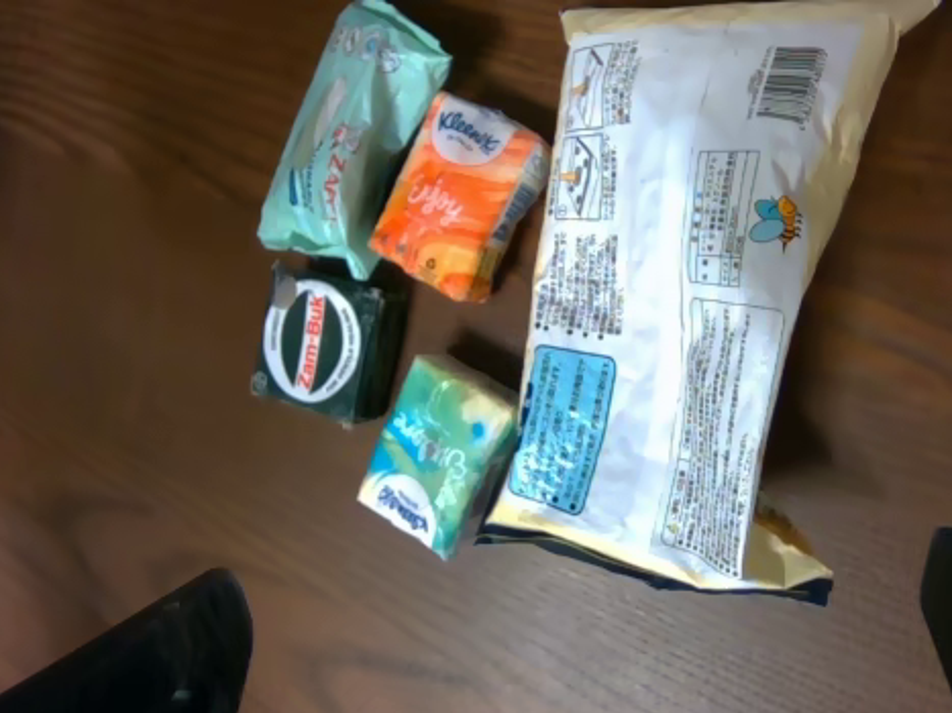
**Question:** From the camera's perspective on the wrist, up or down to point at the small orange packet?
**Answer:** up

**Question:** How far should the end effector advance along its axis to be level with the small orange packet in mm?
**Answer:** roughly 197 millimeters

**Question:** Relative to my fingertips, how far to the side is the small orange packet in mm?
**Answer:** 37 millimeters to the left

